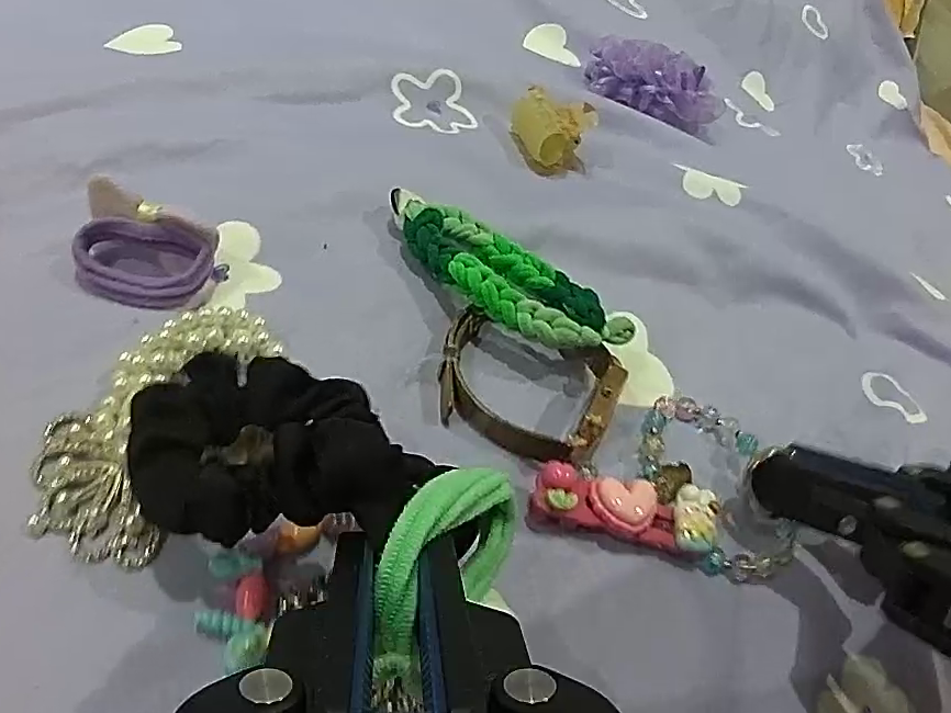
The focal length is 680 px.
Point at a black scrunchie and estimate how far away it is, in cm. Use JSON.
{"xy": [224, 456], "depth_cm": 13.5}
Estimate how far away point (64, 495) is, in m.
0.166
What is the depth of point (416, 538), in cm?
11.6
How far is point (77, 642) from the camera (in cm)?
14.5
